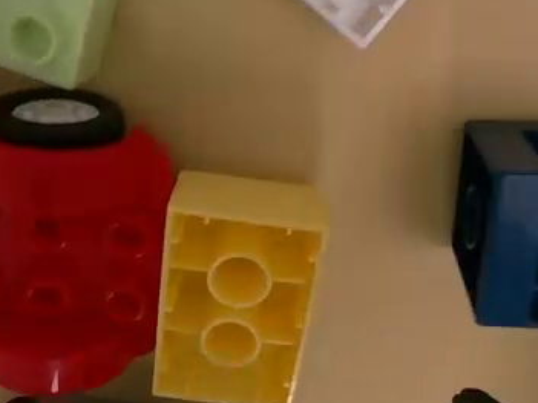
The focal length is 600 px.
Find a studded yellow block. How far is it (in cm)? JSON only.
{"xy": [242, 249], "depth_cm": 12.0}
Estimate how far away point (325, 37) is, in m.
0.123
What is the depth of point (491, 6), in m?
0.118
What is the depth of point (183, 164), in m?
0.136
